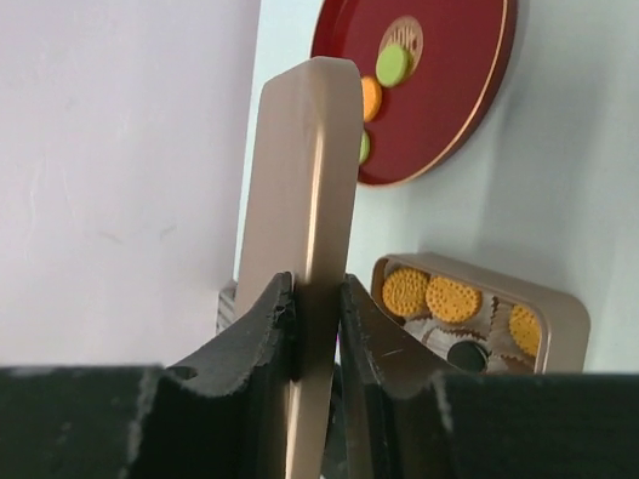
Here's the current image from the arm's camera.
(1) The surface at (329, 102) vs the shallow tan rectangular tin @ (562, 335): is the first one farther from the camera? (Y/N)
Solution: N
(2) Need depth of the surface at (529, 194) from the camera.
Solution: 38.5 cm
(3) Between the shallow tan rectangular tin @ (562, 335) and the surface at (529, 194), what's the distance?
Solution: 11.8 cm
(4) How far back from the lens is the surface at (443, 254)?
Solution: 46.4 cm
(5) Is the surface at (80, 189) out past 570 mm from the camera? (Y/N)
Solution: Y
